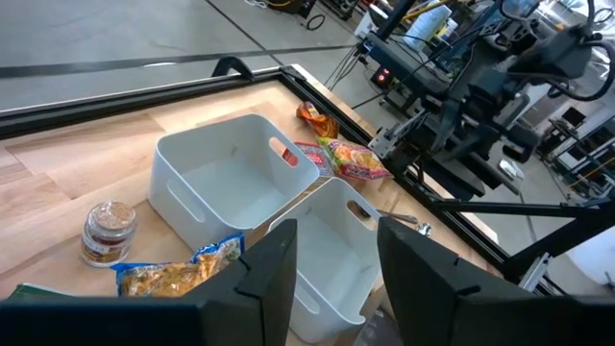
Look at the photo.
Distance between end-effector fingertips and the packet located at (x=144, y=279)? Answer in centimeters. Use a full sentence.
Measured at the fingertips, my distance to the packet located at (x=144, y=279) is 20.4 centimeters.
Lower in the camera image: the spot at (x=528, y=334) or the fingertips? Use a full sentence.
The spot at (x=528, y=334) is lower in the camera image.
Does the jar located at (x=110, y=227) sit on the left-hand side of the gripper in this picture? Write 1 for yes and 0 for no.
1
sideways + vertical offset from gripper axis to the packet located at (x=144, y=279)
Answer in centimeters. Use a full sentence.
The in-plane displacement from the gripper axis to the packet located at (x=144, y=279) amounts to 14.1 centimeters left and 10.4 centimeters down.
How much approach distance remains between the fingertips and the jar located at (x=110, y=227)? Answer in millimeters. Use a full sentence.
Looking down the gripper's axis, the fingertips are behind the jar located at (x=110, y=227) by 135 millimeters.
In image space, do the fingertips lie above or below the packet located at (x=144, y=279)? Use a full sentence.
In the photo, the fingertips are above the packet located at (x=144, y=279).
